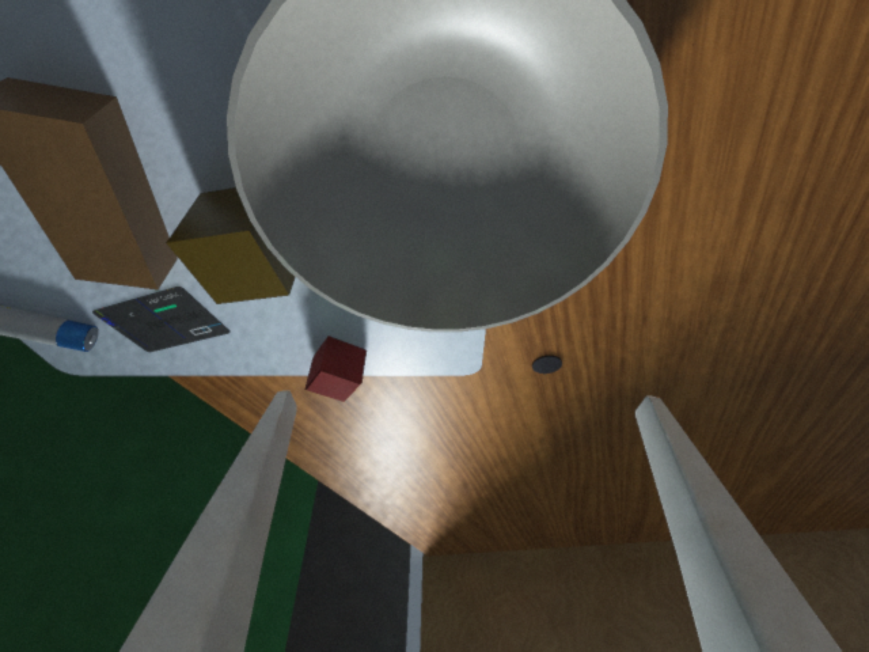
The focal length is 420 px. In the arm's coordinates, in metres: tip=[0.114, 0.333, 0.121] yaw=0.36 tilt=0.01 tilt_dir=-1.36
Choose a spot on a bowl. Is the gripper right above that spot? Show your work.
Bowl: pixel (447, 151)
Going straight down, the gripper lands at: (456, 156)
Offset right in the picture ≈ -0.005 m
Offset up in the picture ≈ 0.003 m
Picture right, in the arm's axes = (cos(yaw), sin(yaw)) = (cos(0.36), sin(0.36)) = (0.936, 0.352)
Picture up, in the arm's axes = (-sin(yaw), cos(yaw)) = (-0.352, 0.936)
Move = offset right · picture right + offset up · picture up = -0.005 · (0.936, 0.352) + 0.003 · (-0.352, 0.936) = (-0.006, 0.001) m
New position = tip + move = (0.114, 0.333) + (-0.006, 0.001) = (0.108, 0.334) m
Distance to move = √((-0.006)² + 0.001²) = 0.006 m
Lined up (within 0.02 m)? 0.006 < 0.02, so yes
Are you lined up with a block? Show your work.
Block: pixel (228, 250)
Going straight down, the gripper lands at: (456, 156)
Offset right in the picture ≈ -0.115 m
Offset up in the picture ≈ -0.030 m
Picture right, in the arm's axes = (cos(yaw), sin(yaw)) = (cos(0.36), sin(0.36)) = (0.936, 0.352)
Picture up, in the arm's axes = (-sin(yaw), cos(yaw)) = (-0.352, 0.936)
Move = offset right · picture right + offset up · picture up = -0.115 · (0.936, 0.352) + (-0.030) · (-0.352, 0.936) = (-0.097, -0.069) m
New position = tip + move = (0.114, 0.333) + (-0.097, -0.069) = (0.017, 0.264) m
Distance to move = √((-0.097)² + (-0.069)²) = 0.119 m
Lined up (within 0.02 m)? 0.119 ≥ 0.02, so no
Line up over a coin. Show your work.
Coin: pixel (546, 364)
Going straight down, the gripper lands at: (456, 156)
Offset right in the picture ≈ 0.086 m
Offset up in the picture ≈ -0.185 m
Picture right, in the arm's axes = (cos(yaw), sin(yaw)) = (cos(0.36), sin(0.36)) = (0.936, 0.352)
Picture up, in the arm's axes = (-sin(yaw), cos(yaw)) = (-0.352, 0.936)
Move = offset right · picture right + offset up · picture up = 0.086 · (0.936, 0.352) + (-0.185) · (-0.352, 0.936) = (0.146, -0.143) m
New position = tip + move = (0.114, 0.333) + (0.146, -0.143) = (0.260, 0.190) m
Distance to move = √(0.146² + (-0.143)²) = 0.204 m
Lined up to begin with (within 0.02 m)? 0.204 ≥ 0.02, so no
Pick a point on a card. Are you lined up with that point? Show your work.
Card: pixel (162, 319)
Going straight down, the gripper lands at: (456, 156)
Offset right in the picture ≈ -0.220 m
Offset up in the picture ≈ -0.137 m
Picture right, in the arm's axes = (cos(yaw), sin(yaw)) = (cos(0.36), sin(0.36)) = (0.936, 0.352)
Picture up, in the arm's axes = (-sin(yaw), cos(yaw)) = (-0.352, 0.936)
Move = offset right · picture right + offset up · picture up = -0.220 · (0.936, 0.352) + (-0.137) · (-0.352, 0.936) = (-0.158, -0.206) m
New position = tip + move = (0.114, 0.333) + (-0.158, -0.206) = (-0.044, 0.127) m
Distance to move = √((-0.158)² + (-0.206)²) = 0.260 m
Lined up (within 0.02 m)? 0.260 ≥ 0.02, so no
